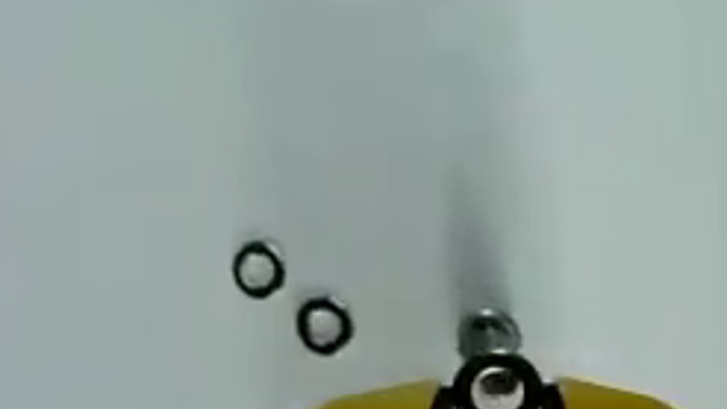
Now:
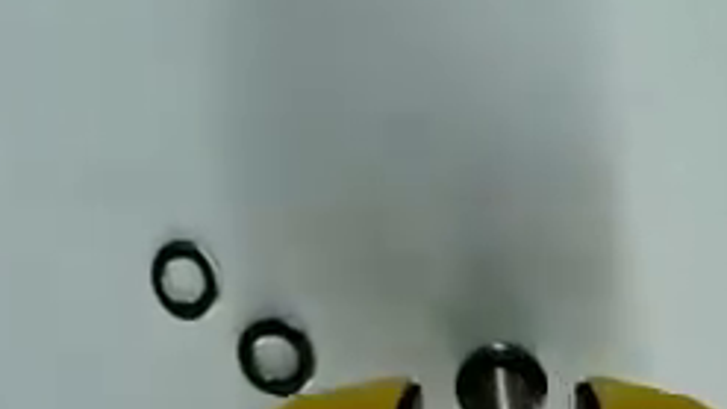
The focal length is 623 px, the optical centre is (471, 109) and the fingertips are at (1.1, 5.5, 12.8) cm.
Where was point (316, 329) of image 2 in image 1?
[356, 307]
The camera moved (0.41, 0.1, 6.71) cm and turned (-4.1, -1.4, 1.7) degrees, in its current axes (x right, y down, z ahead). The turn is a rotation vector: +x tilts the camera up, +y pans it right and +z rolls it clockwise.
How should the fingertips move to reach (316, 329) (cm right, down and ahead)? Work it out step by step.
Match in image 1: (356, 307)
Lens distortion: significant, but it mostly cancels in the depth
Without the rotation = (356, 307) rotated by (4.1, 1.4, -1.7) degrees = (379, 261)
Shift in y = 261 − 329 = -68 px
Pixels from centre = 261 − 109 = 152 px
Depth = (focal length × move down − pixels from centre × move ahead) / shift = (623 × 0.1 − 152 × 6.71) / (-68) = (62.3 − 1019.92) / (-68) = -957.62 / (-68) = 14.1 cm
Right of the camera ≈ -3.8 cm
Down from the camera ≈ 5.3 cm
From the fingertips = (right, down, depth) − fingertips = (-3.8, 5.3, 14.1) − (1.1, 5.5, 12.8) = (-4.9, -0.2, 1.3) cm
Would closing now pinch that exact spot? maybe
